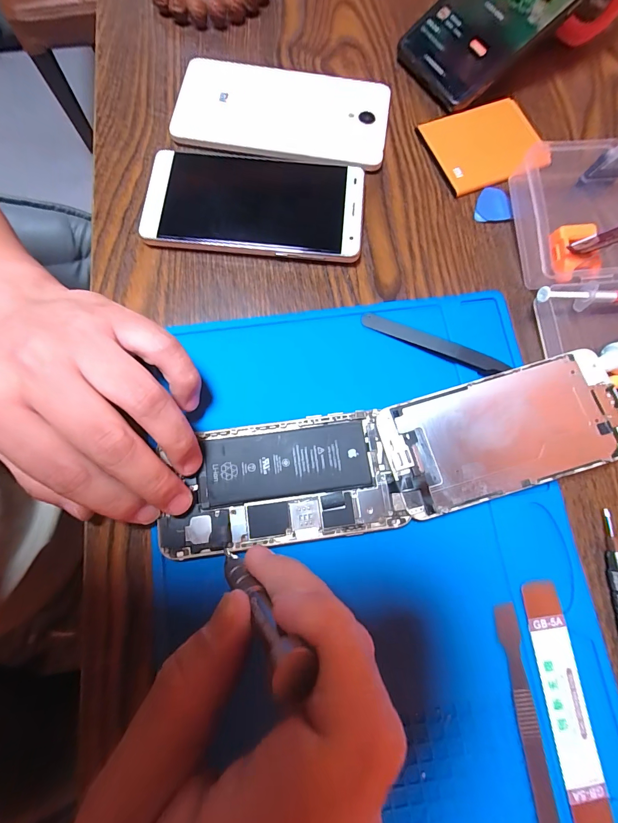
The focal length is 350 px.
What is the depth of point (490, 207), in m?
0.243
